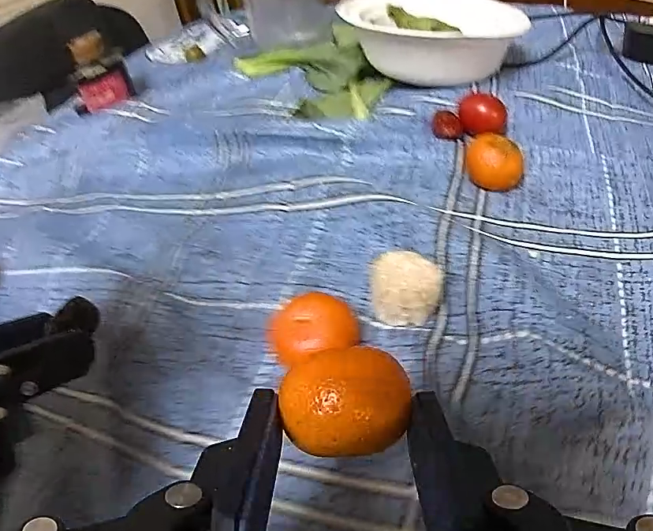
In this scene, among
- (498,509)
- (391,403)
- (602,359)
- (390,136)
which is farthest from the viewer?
(390,136)

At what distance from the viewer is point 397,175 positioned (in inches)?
10.71

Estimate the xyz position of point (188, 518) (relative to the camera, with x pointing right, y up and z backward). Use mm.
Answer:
(-23, -41, -69)

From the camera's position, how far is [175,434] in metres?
0.18

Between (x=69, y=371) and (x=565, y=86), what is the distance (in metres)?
0.37

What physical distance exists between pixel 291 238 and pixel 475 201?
3.87 inches

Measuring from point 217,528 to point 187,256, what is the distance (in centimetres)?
19.9

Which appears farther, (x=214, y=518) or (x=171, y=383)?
(x=171, y=383)

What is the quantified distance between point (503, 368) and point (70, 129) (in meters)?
0.44

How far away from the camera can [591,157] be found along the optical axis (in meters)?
0.26

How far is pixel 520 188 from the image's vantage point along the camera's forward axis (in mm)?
247

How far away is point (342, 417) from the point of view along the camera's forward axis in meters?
0.10

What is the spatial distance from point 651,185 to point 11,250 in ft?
1.37

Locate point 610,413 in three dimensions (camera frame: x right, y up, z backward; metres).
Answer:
(0.090, -0.047, -0.130)

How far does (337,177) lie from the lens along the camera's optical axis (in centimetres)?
27.5

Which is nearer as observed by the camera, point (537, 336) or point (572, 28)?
point (537, 336)

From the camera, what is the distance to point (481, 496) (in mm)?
74

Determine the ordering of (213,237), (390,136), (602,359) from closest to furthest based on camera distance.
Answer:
1. (602,359)
2. (213,237)
3. (390,136)

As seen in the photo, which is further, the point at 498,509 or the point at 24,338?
the point at 24,338

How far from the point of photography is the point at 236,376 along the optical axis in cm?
19.3

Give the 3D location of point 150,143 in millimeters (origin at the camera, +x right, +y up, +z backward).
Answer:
(-141, 98, -360)

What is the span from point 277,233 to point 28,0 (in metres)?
1.46

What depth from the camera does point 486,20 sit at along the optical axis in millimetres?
356
